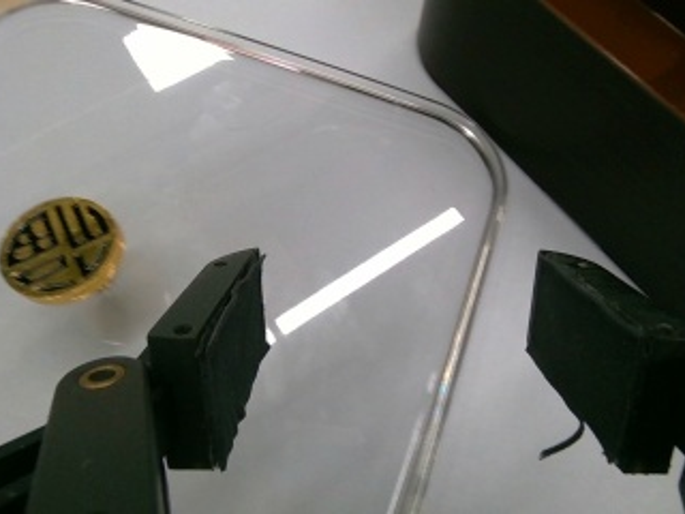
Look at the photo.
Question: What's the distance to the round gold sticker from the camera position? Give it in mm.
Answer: 136

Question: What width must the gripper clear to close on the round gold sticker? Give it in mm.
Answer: 35

